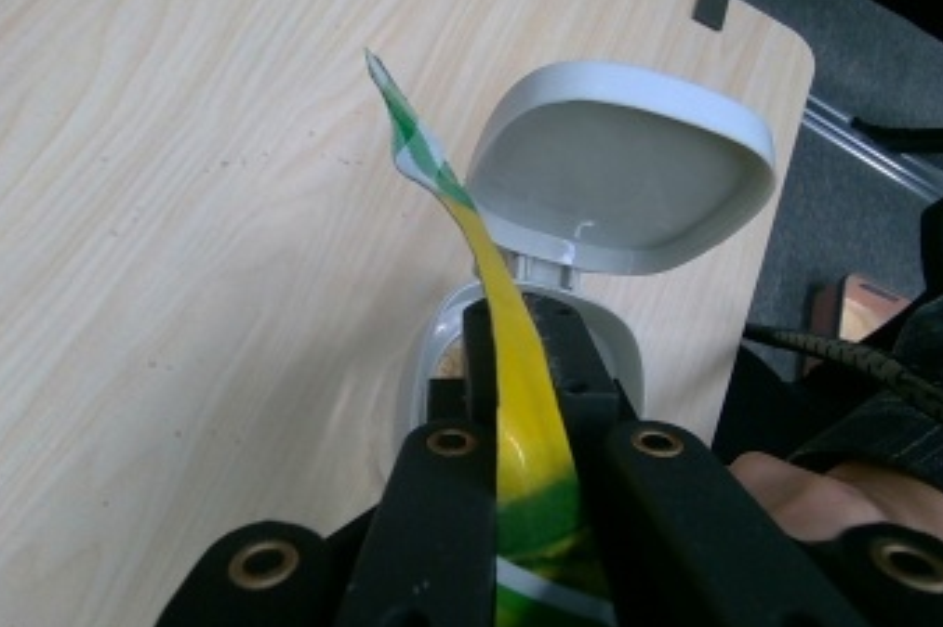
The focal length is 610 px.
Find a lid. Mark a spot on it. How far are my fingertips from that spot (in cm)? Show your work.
Where the fingertips would meet: pixel (515, 346), depth ≈ 11.4 cm
Lid: pixel (620, 174), depth ≈ 16.3 cm
Forward = object depth - fingertip depth = 16.3 - 11.4 = 4.9 cm
Right of the fingertips ≈ 3.3 cm
Down from the fingertips ≈ -4.3 cm
Total distance = √(forward² + right² + down²) = √(4.9² + 3.3² + (-4.3)²) = 7.3 cm
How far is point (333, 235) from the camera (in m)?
0.295
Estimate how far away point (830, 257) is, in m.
1.186
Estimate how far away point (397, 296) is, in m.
0.294
